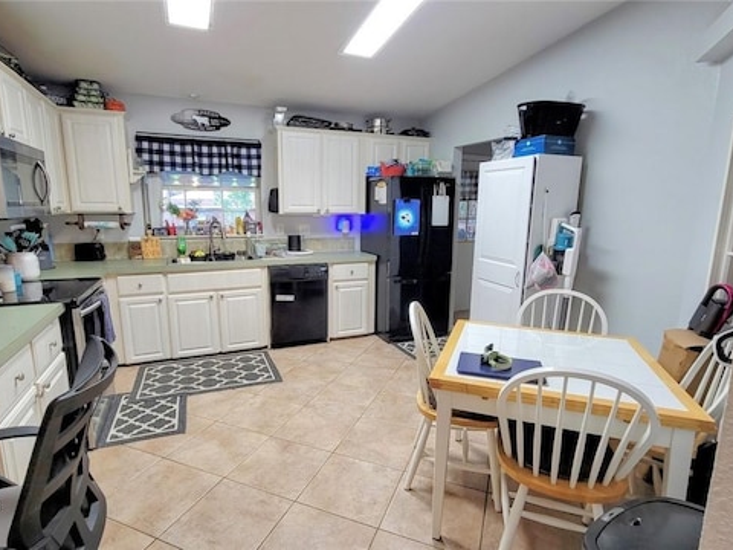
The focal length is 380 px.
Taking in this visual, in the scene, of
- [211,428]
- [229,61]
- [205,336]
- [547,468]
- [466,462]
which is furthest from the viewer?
[205,336]

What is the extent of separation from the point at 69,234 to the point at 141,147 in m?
1.03

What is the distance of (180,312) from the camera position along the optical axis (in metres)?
3.29

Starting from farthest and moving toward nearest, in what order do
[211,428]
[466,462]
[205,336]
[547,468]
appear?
1. [205,336]
2. [211,428]
3. [466,462]
4. [547,468]

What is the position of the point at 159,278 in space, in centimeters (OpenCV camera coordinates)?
(-177, 3, 318)

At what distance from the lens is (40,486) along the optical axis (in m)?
0.78

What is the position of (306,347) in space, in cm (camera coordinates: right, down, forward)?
(-61, 72, 378)

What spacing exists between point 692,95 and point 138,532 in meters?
3.38

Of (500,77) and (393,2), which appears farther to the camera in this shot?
(500,77)

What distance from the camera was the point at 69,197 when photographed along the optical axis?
310cm

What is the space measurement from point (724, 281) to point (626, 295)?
519 millimetres

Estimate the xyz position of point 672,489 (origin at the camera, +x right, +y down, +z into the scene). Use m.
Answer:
(1.02, 0.72, 1.33)

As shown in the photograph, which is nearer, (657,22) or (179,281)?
(657,22)

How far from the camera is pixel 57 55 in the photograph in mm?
2633

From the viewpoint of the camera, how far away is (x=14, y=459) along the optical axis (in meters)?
1.38

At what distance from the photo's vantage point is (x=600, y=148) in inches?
100

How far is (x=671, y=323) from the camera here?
2216 mm

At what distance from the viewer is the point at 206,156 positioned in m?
3.74

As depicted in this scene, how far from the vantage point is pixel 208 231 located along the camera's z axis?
12.7 ft

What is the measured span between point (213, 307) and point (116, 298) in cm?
76

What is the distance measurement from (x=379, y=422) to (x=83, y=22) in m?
3.07

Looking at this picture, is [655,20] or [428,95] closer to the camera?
[655,20]

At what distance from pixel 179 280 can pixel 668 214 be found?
11.4 feet
